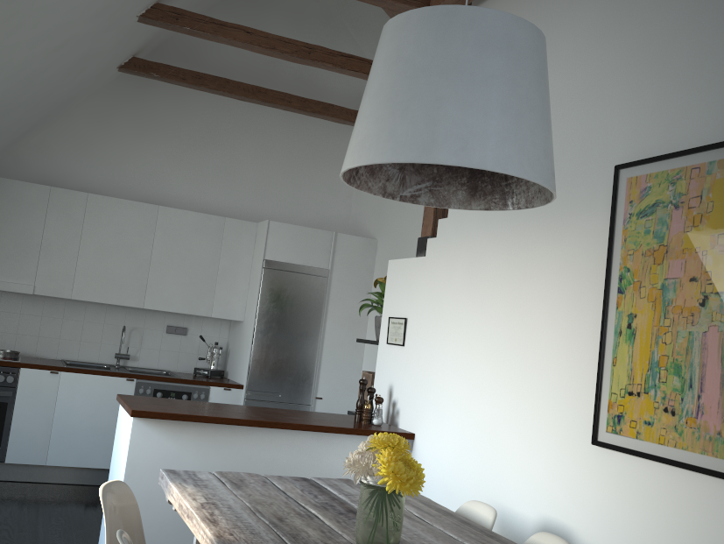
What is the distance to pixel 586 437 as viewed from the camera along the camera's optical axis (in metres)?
3.34

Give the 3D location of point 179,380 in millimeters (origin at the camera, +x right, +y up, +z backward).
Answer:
(-1528, -906, -6444)

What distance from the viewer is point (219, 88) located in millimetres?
6963

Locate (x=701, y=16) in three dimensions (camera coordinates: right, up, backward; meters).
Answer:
(1.33, 1.00, -3.08)

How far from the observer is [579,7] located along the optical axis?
150 inches

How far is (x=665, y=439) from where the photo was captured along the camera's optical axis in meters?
2.92

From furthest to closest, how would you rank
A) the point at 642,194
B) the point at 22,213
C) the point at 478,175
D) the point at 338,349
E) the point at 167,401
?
the point at 338,349 > the point at 22,213 > the point at 167,401 > the point at 642,194 > the point at 478,175

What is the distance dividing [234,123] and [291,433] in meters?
3.92

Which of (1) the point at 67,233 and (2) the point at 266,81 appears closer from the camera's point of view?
(1) the point at 67,233

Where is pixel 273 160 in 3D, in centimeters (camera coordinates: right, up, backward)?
(-87, 110, -761)

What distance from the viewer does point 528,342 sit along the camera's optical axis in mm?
3807

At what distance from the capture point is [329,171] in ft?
25.7

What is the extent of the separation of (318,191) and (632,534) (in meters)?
5.30

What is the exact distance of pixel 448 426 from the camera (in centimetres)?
437

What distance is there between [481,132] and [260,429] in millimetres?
2663

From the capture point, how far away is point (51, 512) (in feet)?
17.2

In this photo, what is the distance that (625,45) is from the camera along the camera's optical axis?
11.4 ft

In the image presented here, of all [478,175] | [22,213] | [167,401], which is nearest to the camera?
[478,175]

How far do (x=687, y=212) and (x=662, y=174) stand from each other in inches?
8.6

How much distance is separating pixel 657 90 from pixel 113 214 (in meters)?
4.70

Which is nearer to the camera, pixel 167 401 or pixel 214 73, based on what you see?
pixel 167 401

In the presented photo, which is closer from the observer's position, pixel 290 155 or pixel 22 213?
pixel 22 213

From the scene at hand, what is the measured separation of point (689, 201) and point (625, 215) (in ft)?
1.10
